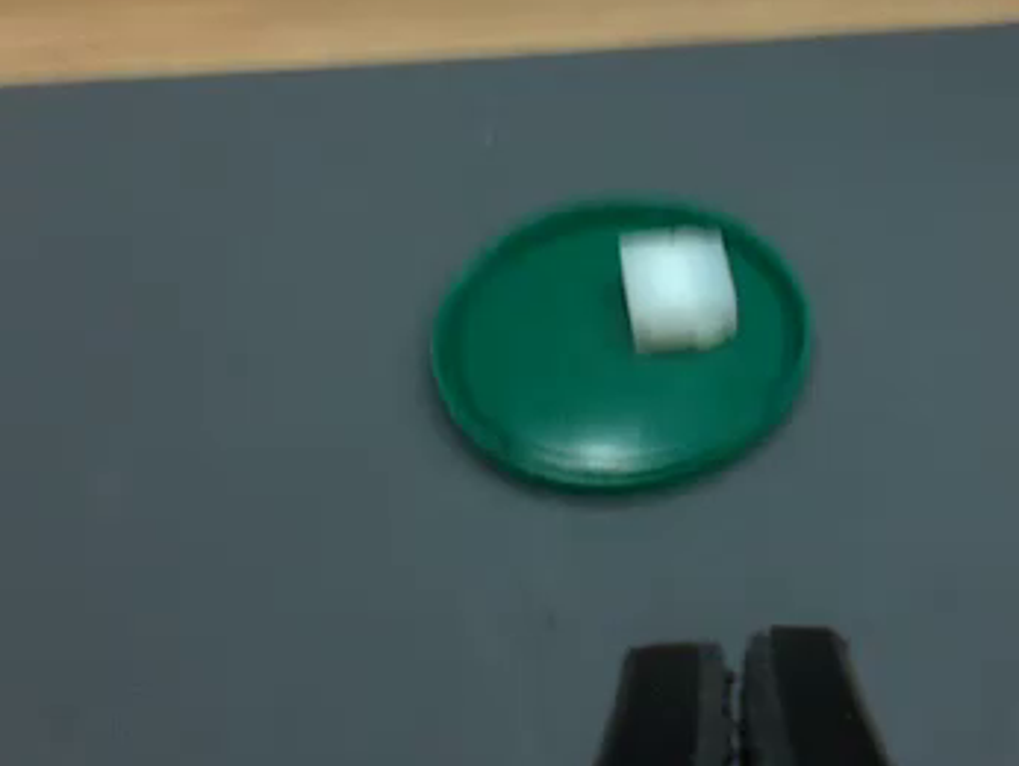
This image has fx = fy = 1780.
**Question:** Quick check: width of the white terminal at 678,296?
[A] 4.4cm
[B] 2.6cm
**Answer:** B

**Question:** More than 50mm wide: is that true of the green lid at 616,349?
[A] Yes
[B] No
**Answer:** A

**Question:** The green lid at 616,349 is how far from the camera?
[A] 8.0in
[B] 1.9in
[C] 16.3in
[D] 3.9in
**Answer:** C

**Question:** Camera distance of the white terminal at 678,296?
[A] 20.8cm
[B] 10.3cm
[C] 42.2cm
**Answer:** C

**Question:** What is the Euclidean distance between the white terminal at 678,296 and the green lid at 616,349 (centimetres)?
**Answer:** 2.0cm

